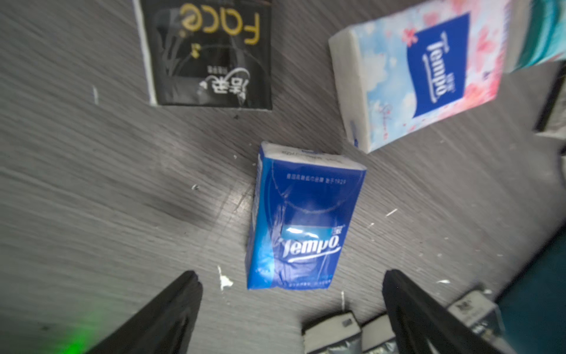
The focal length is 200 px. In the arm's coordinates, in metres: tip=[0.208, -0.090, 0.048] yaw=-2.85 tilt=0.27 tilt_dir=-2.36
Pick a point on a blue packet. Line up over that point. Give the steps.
Blue packet: pixel (303, 220)
Going straight down, the gripper lands at: (286, 278)
Offset right in the picture ≈ 0.009 m
Offset up in the picture ≈ 0.029 m
Picture right, in the arm's axes = (cos(yaw), sin(yaw)) = (cos(-2.85), sin(-2.85)) = (-0.958, -0.287)
Picture up, in the arm's axes = (-sin(yaw), cos(yaw)) = (0.287, -0.958)
Move = offset right × picture right + offset up × picture up = 0.009 × (-0.958, -0.287) + 0.029 × (0.287, -0.958) = (0.000, -0.030) m
Target = tip + move = (0.208, -0.090) + (0.000, -0.030) = (0.208, -0.120) m
Distance to move = √(0.000² + (-0.030)²) = 0.030 m
Lined up already (within 0.02 m)? 0.030 ≥ 0.02, so no
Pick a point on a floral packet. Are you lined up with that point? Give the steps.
Floral packet: pixel (422, 77)
Going straight down, the gripper lands at: (286, 278)
Offset right in the picture ≈ 0.061 m
Offset up in the picture ≈ 0.086 m
Picture right, in the arm's axes = (cos(yaw), sin(yaw)) = (cos(-2.85), sin(-2.85)) = (-0.958, -0.287)
Picture up, in the arm's axes = (-sin(yaw), cos(yaw)) = (0.287, -0.958)
Move = offset right × picture right + offset up × picture up = 0.061 × (-0.958, -0.287) + 0.086 × (0.287, -0.958) = (-0.034, -0.100) m
Target = tip + move = (0.208, -0.090) + (-0.034, -0.100) = (0.174, -0.190) m
Distance to move = √((-0.034)² + (-0.100)²) = 0.106 m
Lined up (within 0.02 m)? 0.106 ≥ 0.02, so no
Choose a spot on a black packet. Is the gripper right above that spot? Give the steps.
Black packet: pixel (211, 52)
Going straight down, the gripper lands at: (286, 278)
Offset right in the picture ≈ -0.024 m
Offset up in the picture ≈ 0.093 m
Picture right, in the arm's axes = (cos(yaw), sin(yaw)) = (cos(-2.85), sin(-2.85)) = (-0.958, -0.287)
Picture up, in the arm's axes = (-sin(yaw), cos(yaw)) = (0.287, -0.958)
Move = offset right × picture right + offset up × picture up = -0.024 × (-0.958, -0.287) + 0.093 × (0.287, -0.958) = (0.050, -0.082) m
Target = tip + move = (0.208, -0.090) + (0.050, -0.082) = (0.258, -0.172) m
Distance to move = √(0.050² + (-0.082)²) = 0.096 m
Lined up (within 0.02 m)? 0.096 ≥ 0.02, so no
